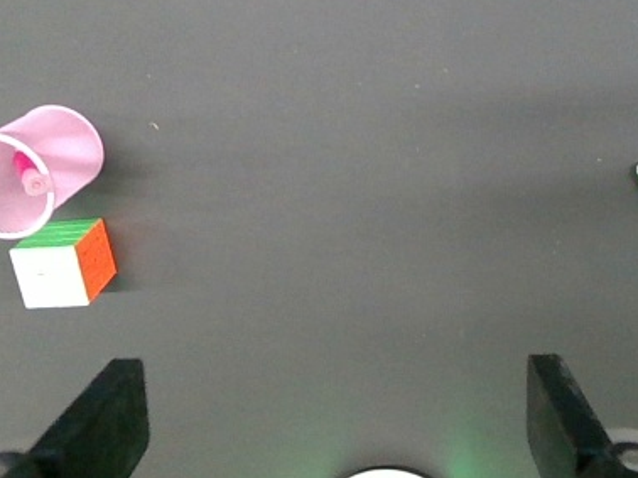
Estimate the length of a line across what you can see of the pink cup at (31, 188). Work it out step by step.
Physical span ≈ 8.1 cm
Opposite edges: (6, 125), (45, 223)
Span in pixels = sqrt((45 - 6)^2 + (223 - 125)^2) = 105 px
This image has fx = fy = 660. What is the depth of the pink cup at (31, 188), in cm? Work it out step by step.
Depth = focal length * physical span / span in pixels = 660 * 8.1 / 105 = 50.9 cm
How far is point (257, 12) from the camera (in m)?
0.557
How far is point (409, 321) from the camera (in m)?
0.647
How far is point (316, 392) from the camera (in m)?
0.680
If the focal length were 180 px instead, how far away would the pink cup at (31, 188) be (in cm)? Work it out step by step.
Depth = focal length * physical span / span in pixels = 180 * 8.1 / 105 = 13.9 cm
